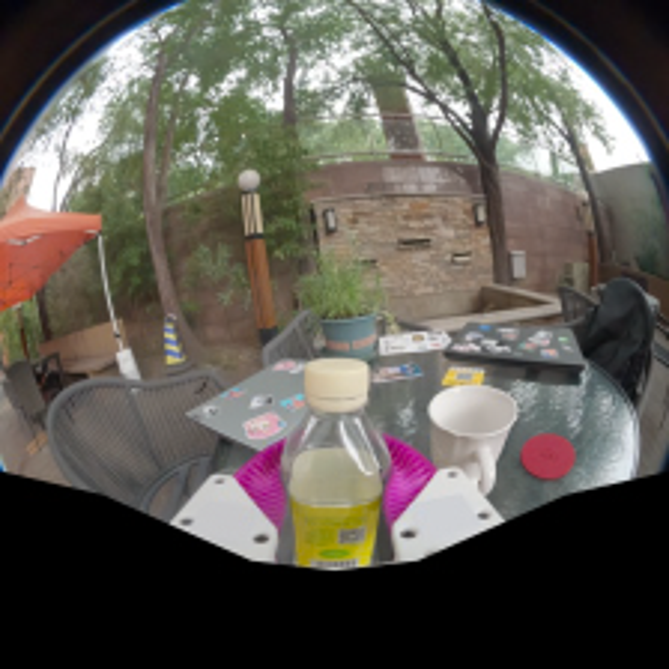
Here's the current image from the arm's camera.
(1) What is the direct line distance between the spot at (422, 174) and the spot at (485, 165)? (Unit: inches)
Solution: 44.1in
